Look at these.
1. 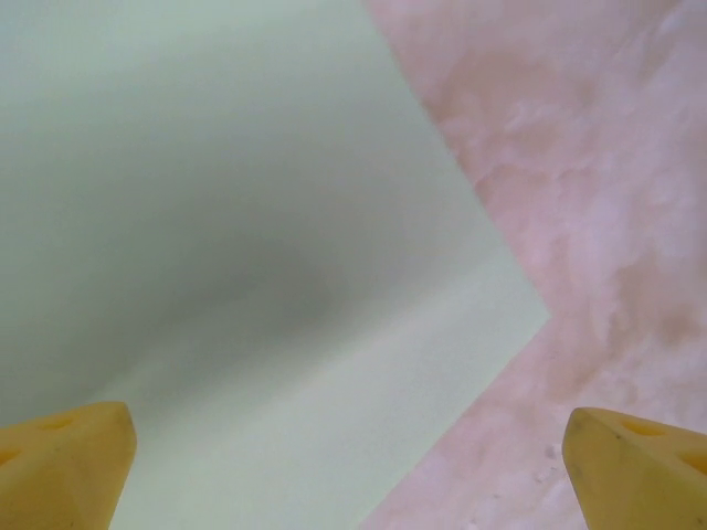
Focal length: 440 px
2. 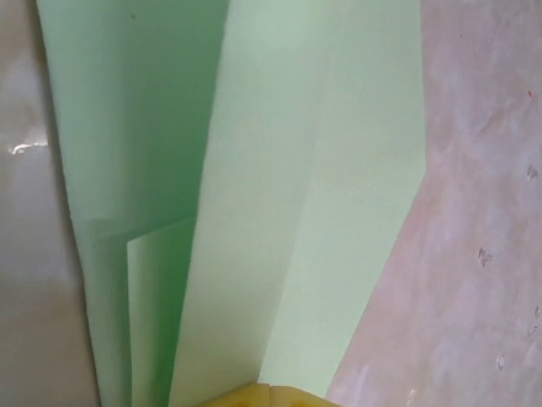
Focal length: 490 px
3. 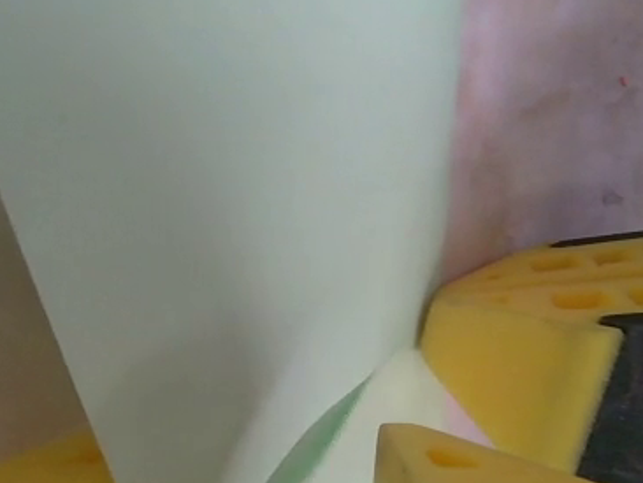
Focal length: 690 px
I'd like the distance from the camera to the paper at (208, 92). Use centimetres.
9.2 cm
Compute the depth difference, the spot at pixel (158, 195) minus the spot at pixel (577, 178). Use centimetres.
-9.4 cm
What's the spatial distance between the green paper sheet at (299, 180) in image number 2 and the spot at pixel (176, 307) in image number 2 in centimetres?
3.6 cm
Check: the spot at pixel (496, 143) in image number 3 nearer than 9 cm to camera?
No
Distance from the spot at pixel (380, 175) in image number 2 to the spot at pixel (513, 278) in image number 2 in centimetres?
11.2 cm
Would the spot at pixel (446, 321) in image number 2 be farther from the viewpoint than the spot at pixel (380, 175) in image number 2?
Yes
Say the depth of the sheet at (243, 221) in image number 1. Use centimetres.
11.7 cm
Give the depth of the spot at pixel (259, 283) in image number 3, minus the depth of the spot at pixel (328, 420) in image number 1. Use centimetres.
-2.6 cm
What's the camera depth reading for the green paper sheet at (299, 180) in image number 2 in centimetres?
9.9 cm
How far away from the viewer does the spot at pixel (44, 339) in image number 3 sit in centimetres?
9.1 cm
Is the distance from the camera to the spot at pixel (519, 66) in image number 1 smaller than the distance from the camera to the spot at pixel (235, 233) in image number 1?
No
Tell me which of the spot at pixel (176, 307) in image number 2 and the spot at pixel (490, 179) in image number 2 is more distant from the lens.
The spot at pixel (490, 179) in image number 2
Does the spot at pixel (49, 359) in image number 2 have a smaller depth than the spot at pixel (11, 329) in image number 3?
Yes
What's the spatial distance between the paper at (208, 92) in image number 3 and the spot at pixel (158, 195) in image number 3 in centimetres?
1.6 cm
